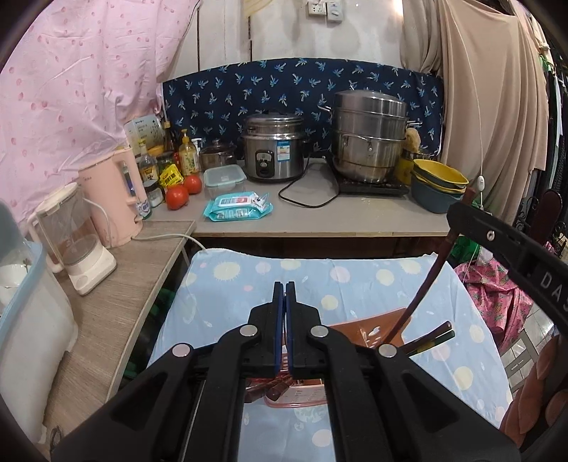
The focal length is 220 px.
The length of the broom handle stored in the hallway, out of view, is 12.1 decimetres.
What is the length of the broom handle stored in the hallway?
The broom handle is 12.1 decimetres long.
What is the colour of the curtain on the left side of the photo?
The curtain on the left is pink.
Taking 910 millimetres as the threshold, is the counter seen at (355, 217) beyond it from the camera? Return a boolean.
False
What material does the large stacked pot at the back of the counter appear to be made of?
Shiny metal
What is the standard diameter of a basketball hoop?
18 inches (about 46 cm)
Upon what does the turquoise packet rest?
The turquoise packet rests on the counter along the back wall.
